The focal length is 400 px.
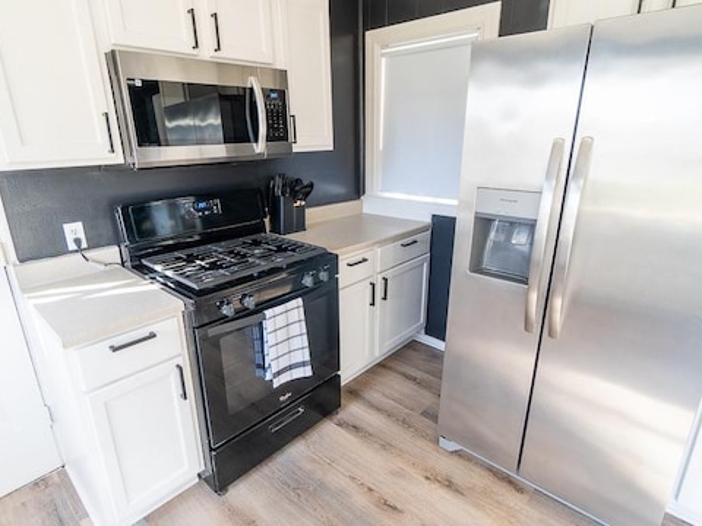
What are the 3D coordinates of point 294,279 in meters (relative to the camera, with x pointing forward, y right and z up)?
(1.82, -0.25, -0.08)

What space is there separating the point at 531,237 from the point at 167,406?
5.10 feet

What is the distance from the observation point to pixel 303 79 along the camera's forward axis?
2.20 m

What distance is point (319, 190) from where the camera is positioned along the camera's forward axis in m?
2.82

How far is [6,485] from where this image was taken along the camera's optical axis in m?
1.76

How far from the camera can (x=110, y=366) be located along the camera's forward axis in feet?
4.45

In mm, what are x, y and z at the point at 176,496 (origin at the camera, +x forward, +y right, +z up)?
(1750, -762, -1016)

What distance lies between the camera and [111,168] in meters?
1.81

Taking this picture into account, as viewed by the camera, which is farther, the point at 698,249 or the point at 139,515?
the point at 139,515

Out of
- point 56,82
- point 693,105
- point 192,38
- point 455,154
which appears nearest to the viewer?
point 693,105

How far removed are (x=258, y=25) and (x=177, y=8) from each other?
0.39 meters

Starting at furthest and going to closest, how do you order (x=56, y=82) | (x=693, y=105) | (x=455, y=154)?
(x=455, y=154), (x=56, y=82), (x=693, y=105)

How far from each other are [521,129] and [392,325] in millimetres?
1542

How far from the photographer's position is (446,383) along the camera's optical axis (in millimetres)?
1901

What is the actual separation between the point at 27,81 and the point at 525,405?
2.20m

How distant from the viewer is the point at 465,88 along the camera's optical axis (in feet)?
8.00

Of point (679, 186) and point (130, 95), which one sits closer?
point (679, 186)

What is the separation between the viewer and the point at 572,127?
4.36 feet

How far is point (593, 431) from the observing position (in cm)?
152

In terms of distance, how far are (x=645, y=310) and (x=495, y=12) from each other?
1.75m

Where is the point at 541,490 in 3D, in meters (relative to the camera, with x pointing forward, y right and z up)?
(1.75, 0.82, -0.98)

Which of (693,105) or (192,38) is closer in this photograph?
(693,105)

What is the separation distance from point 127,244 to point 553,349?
186 cm
